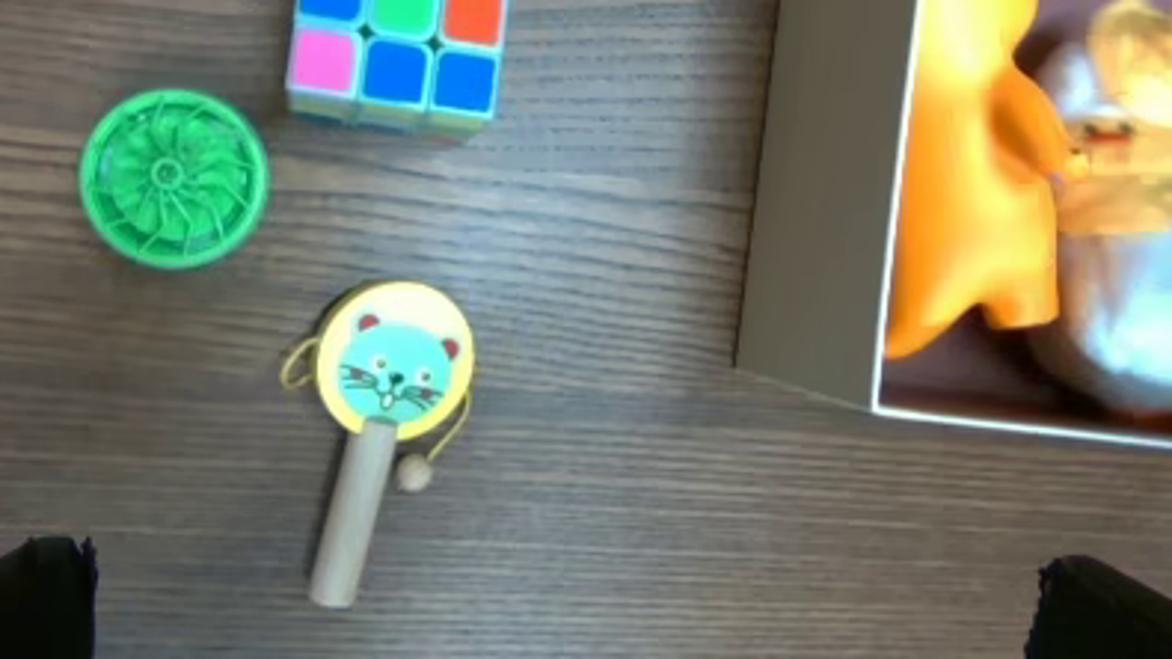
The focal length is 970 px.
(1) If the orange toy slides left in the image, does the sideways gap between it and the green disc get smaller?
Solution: yes
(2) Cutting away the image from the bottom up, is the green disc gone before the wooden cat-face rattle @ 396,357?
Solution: no
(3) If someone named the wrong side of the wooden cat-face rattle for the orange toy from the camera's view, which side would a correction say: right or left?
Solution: right
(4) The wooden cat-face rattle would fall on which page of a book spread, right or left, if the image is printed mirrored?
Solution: right
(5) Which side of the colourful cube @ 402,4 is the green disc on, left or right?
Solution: left
